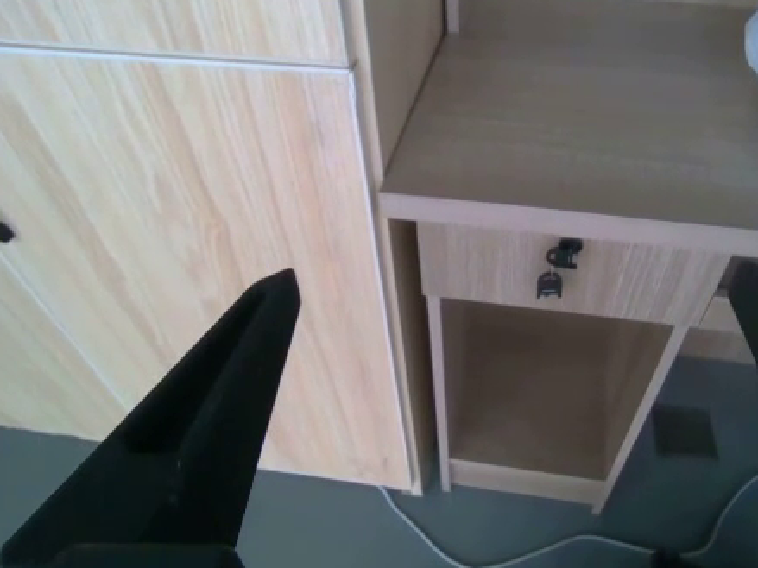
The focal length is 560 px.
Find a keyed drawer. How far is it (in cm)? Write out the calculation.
Pixel: (637, 282)
Edges: (420, 257), (713, 290)
Apparent size = √((713 − 420)² + (290 − 257)²) = 295 px
Physical size ≈ 28.9 cm
Distance from the camera = focal length × physical size / apparent size = 560 × 28.9 / 295 = 54.9 cm
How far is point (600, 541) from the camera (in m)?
0.98
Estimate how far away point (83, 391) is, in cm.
88.8
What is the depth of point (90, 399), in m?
0.91
